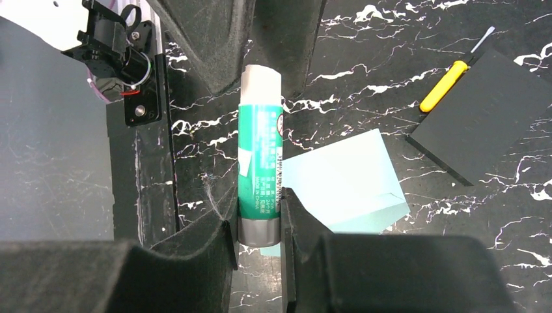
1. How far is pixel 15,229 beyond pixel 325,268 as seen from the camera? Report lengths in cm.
49.0 cm
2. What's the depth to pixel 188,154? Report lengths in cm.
47.4 cm
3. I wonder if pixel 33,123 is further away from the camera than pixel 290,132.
yes
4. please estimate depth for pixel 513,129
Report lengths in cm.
35.1 cm
